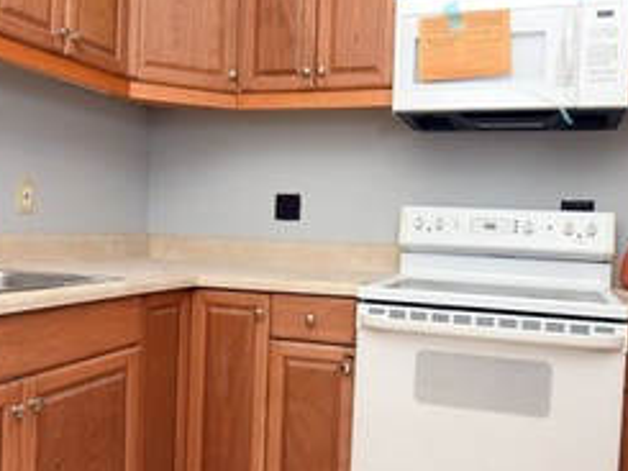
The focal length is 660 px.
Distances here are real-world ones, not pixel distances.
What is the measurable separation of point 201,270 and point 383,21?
1.03 m

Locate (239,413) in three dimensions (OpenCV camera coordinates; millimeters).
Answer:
(-226, 559, 2080)

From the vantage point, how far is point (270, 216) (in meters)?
2.67

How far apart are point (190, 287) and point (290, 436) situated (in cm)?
55

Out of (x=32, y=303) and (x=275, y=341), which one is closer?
(x=32, y=303)

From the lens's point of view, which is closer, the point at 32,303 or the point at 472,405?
the point at 32,303

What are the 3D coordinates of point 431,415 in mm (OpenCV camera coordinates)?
(332, 504, 1817)

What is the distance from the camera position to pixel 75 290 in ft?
5.25

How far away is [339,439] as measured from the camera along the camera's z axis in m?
1.97

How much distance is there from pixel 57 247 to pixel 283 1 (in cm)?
116

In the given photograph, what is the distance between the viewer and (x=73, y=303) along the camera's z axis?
1615 millimetres

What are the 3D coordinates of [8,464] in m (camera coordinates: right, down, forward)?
(-0.64, 0.49, 1.45)

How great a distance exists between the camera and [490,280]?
2.16 meters

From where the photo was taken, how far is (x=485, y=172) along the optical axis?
2.35 m

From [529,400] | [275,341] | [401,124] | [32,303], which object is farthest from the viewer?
[401,124]

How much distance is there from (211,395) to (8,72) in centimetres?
121

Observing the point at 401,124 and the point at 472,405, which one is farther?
the point at 401,124

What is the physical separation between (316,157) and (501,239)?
806 mm

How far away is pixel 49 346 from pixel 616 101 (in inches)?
64.5

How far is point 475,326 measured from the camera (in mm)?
1745

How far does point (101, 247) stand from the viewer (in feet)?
8.42

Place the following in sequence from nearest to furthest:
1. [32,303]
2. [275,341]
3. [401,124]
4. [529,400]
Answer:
[32,303], [529,400], [275,341], [401,124]

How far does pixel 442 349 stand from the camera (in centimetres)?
181
